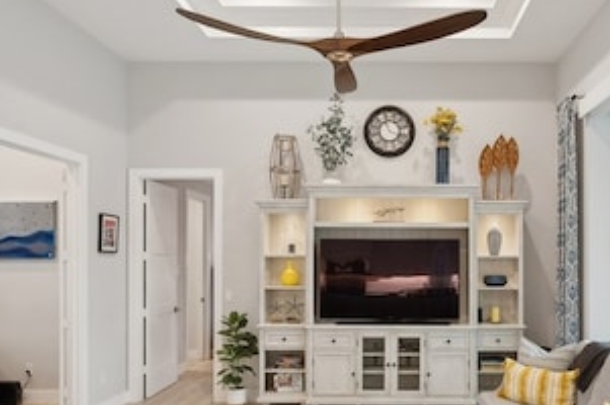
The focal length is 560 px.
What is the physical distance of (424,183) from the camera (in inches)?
214

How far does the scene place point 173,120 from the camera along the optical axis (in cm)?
602

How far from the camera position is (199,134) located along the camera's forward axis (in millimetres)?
5955

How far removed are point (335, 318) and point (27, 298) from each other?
295cm

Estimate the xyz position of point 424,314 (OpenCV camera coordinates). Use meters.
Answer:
(1.15, 1.07, 5.11)

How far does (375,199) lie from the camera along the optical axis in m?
5.53

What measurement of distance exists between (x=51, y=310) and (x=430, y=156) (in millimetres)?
3931

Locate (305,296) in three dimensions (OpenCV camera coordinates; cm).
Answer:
(4, 95, 559)

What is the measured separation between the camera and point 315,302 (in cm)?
528

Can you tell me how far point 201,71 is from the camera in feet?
19.7

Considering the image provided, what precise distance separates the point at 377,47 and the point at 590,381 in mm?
2312

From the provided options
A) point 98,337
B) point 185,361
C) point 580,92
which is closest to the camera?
point 580,92

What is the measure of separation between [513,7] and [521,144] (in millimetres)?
1422

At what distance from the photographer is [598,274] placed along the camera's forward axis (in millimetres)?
4213

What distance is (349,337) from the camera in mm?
5096

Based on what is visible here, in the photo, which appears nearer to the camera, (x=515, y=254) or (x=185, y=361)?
(x=515, y=254)

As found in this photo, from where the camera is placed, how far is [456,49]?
16.8ft

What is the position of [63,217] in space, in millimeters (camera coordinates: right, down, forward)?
(-1972, 166, 5231)

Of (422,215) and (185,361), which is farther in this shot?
(185,361)

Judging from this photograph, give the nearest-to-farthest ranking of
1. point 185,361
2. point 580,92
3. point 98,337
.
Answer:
point 580,92
point 98,337
point 185,361

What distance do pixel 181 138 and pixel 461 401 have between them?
374 cm

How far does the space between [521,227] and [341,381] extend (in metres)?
2.21

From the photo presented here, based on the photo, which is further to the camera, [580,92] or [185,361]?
[185,361]
